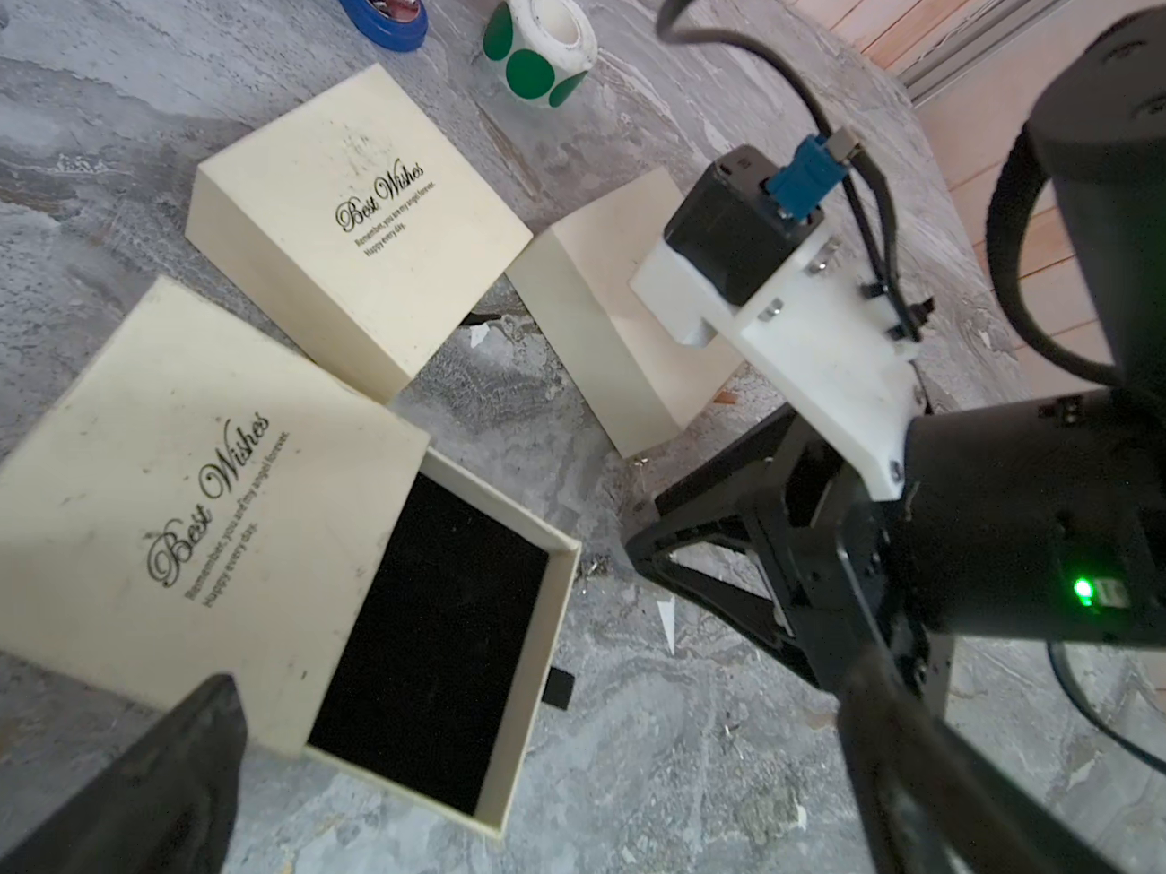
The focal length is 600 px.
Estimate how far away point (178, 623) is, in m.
0.12
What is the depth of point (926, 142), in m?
0.67
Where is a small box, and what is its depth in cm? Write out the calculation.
Position in the image: (219, 518)
Edges: (23, 441), (555, 642)
Span in the image = sqrt((555 - 23)**2 + (642 - 441)**2) = 569 px
Physical span ~ 13.7 cm
Distance from the camera = focal length * physical span / span in the image = 600 * 13.7 / 569 = 14.4 cm
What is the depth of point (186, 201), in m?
0.19
